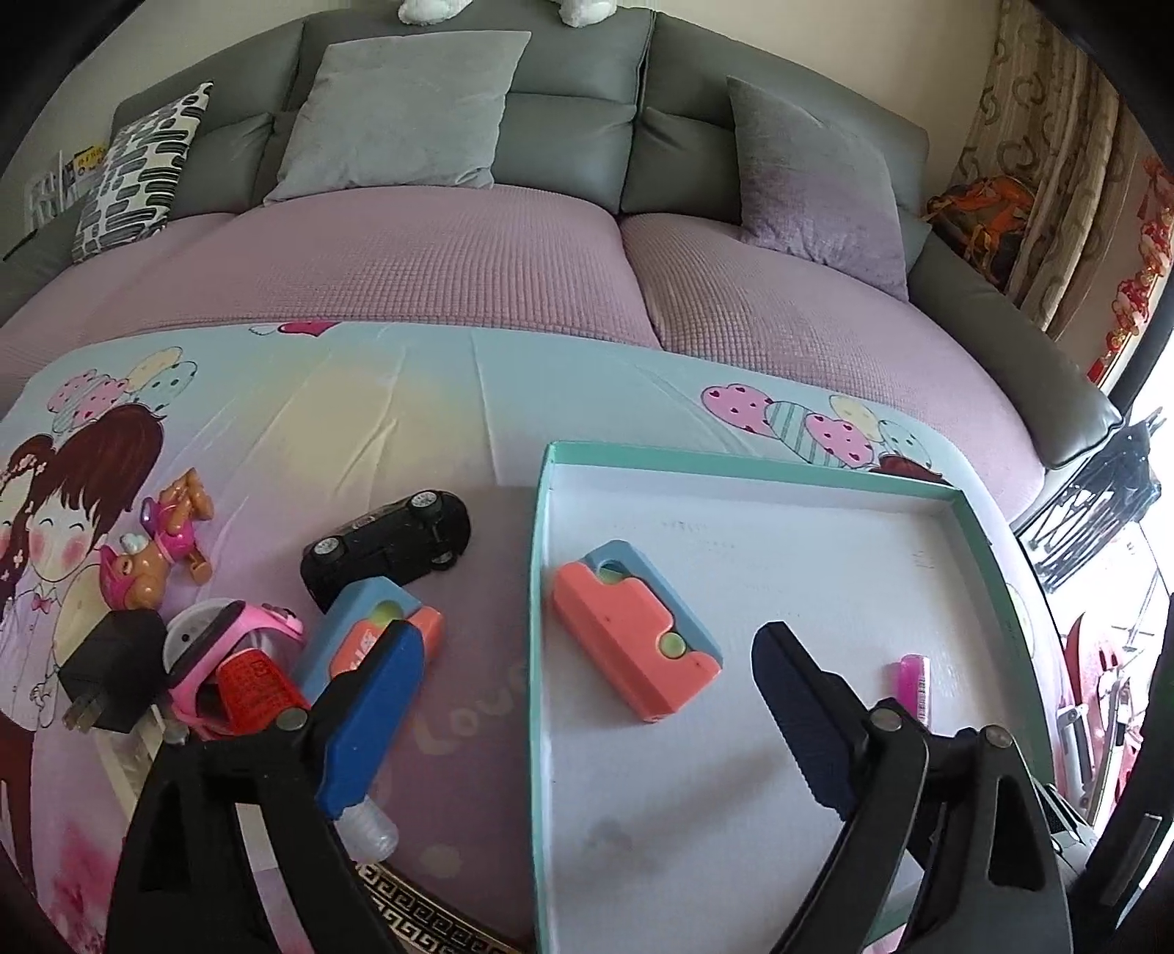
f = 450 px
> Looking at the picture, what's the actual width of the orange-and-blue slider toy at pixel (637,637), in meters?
0.041m wide.
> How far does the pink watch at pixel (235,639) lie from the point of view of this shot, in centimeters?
11.3cm.
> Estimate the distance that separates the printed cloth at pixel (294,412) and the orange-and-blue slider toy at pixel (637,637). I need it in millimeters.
About 225mm.
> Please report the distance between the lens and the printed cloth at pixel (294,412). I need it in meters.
The camera is 0.222m from the printed cloth at pixel (294,412).
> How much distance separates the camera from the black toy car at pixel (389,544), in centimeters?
The camera is 16.4cm from the black toy car at pixel (389,544).
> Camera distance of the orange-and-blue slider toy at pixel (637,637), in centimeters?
15.7cm.
